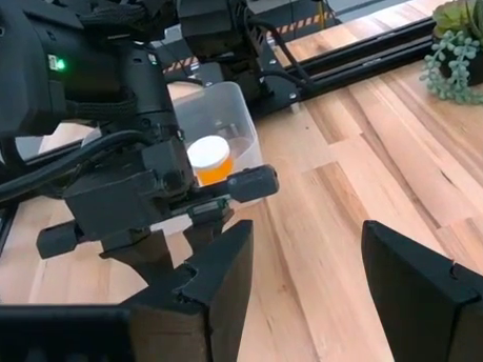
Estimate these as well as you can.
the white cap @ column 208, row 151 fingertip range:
25.9 cm
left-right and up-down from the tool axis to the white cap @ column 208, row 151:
8.4 cm left, 4.5 cm down
